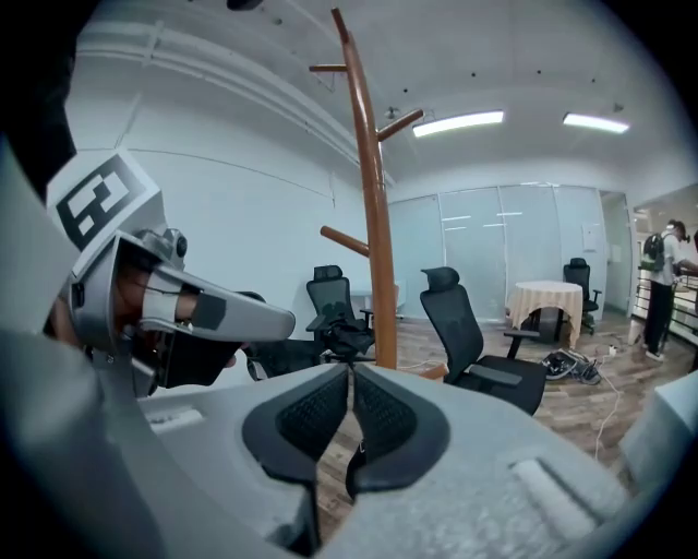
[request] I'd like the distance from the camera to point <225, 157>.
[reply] Roughly 1.05 metres.
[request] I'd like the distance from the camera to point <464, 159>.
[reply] Roughly 2.28 metres.
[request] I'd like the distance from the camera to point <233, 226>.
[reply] Roughly 1.21 metres.
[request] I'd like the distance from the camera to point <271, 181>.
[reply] Roughly 1.47 metres.
